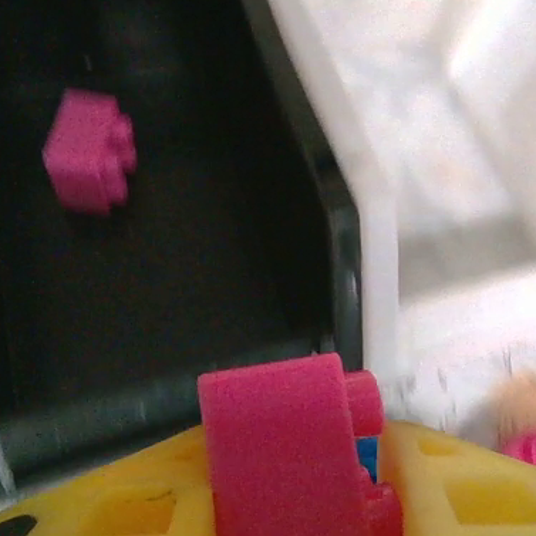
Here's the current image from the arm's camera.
Operator: Sliding the camera sideways to get the pink lego at 90,149 out of the shot quickest, which way should it move, right or left?
1: left
2: right
Robot: 2
Operator: Hooking the black bin at 43,337 and towing it rightward across the picture would take it which way, away from the centre or toward the centre?
1: toward the centre
2: away from the centre
Robot: 1
